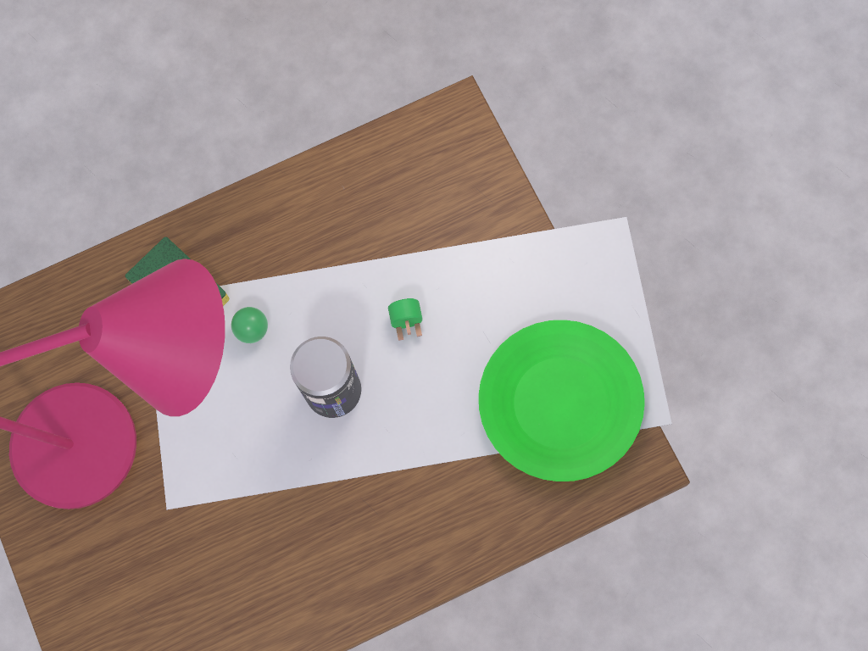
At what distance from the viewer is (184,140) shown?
7.579ft

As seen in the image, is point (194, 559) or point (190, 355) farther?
point (194, 559)

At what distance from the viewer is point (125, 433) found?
150.5cm

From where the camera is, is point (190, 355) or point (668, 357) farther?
point (668, 357)

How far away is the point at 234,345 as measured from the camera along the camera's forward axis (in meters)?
1.55

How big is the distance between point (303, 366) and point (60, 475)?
0.33 m

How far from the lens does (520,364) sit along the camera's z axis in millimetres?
1514

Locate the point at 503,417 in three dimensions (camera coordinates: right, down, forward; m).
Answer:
(0.080, 0.105, 1.496)

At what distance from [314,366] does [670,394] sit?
35.41 inches

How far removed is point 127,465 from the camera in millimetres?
1498

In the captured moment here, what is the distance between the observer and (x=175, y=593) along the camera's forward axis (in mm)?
1470

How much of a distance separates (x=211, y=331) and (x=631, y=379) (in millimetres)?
550

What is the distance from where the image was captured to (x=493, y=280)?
5.095ft

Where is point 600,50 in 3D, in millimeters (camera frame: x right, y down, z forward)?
(295, -487, 2320)

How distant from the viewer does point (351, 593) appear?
4.791 ft

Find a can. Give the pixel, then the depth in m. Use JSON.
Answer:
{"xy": [325, 376], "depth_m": 1.404}

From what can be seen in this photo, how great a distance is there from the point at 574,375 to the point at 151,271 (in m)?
0.51

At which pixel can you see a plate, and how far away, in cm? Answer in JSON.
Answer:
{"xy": [561, 400], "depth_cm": 150.5}

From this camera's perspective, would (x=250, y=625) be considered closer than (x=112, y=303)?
No
